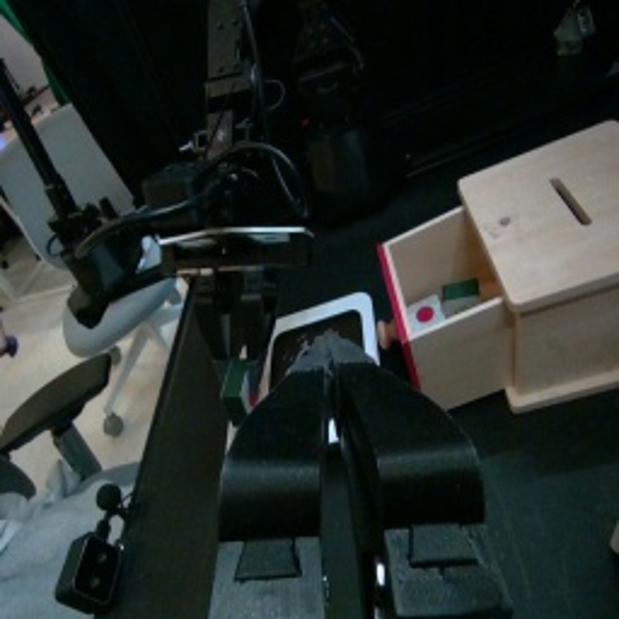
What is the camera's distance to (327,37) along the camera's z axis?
54.1cm

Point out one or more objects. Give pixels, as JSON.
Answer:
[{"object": "wooden box", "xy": [554, 230]}]

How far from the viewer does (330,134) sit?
0.597 metres
